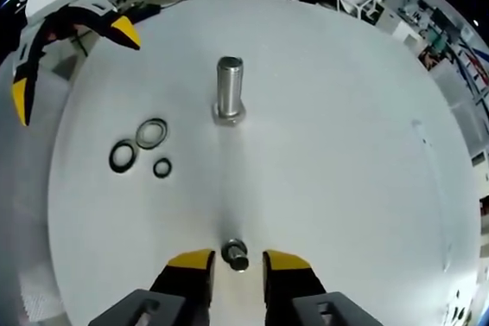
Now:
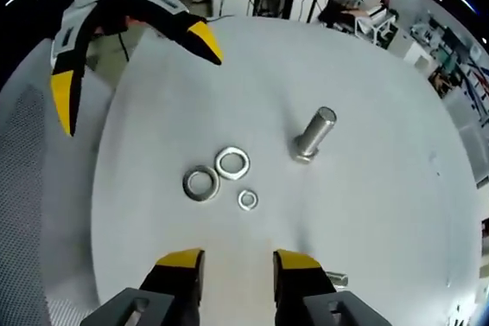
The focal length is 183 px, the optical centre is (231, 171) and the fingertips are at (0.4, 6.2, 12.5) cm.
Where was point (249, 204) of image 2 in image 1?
[163, 172]
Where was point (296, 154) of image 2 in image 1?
[218, 116]
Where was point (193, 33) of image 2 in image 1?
[114, 27]
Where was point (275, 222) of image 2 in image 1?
[189, 191]
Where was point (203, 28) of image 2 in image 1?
[125, 21]
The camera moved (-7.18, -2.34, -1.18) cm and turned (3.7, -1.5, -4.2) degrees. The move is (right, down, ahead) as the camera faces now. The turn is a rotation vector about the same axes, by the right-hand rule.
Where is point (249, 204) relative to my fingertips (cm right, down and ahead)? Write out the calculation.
Match in image 1: (163, 172)
Lens distortion: small
Corrected for the turn = (163, 172) rotated by (-3.7, 1.5, 4.2) degrees = (168, 179)
Shift in x = 168 − 249 = -81 px
Pixels from centre = 168 − 231 = -63 px
Depth = (focal length × move right − pixels from centre × move ahead) ÷ shift = (183 × (-7.18) − (-63) × (-1.18)) ÷ (-81) = (-1313.94 − 74.34) ÷ (-81) = -1388.28 ÷ (-81) = 17.1 cm
Right of the camera = (x − centre x) × depth ÷ focal length = (249 − 231) × 17.1 ÷ 183 = 1.7 cm
Down from the camera = (y − centre y) × depth ÷ focal length = (204 − 171) × 17.1 ÷ 183 = 3.1 cm
From the fingertips = (right, down, depth) − fingertips = (1.7, 3.1, 17.1) − (0.4, 6.2, 12.5) = (1.3, -3.1, 4.6) cm
If I closed now, would that point be between the fingertips? no
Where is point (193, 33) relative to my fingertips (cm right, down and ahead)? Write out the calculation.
Match in image 1: (114, 27)
Lens distortion: too large to triangulate
Depth by eye ≈ 13.1 cm
Right of the camera ≈ -3.6 cm
Down from the camera ≈ -12.7 cm
From the fingertips = (right, down, depth) − fingertips = (-3.6, -12.7, 13.1) − (0.4, 6.2, 12.5) = (-4.0, -18.9, 0.6) cm
If I closed now, would that point be between the fingertips? no
